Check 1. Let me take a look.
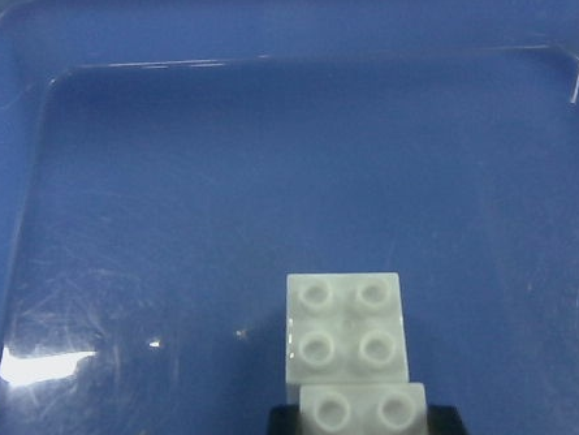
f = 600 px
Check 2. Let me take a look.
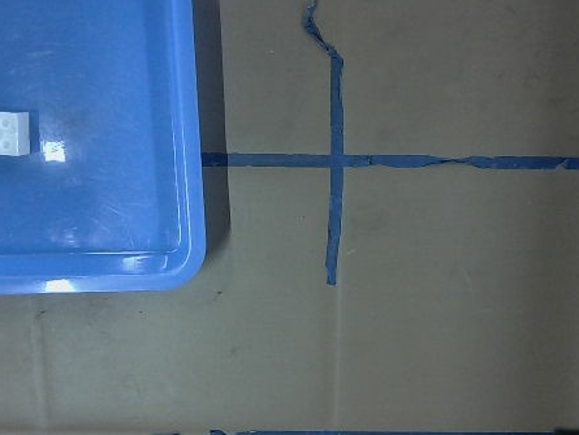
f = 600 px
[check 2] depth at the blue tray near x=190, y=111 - 0.44 m
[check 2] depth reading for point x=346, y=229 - 0.48 m
